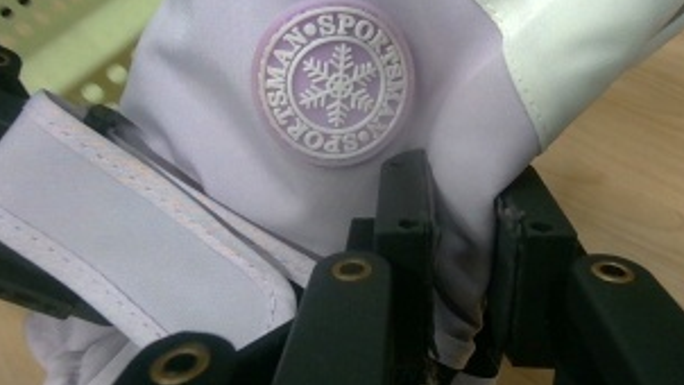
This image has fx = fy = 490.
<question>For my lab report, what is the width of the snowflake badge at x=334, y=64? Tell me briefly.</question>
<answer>About 3.0cm, judging by the image.</answer>
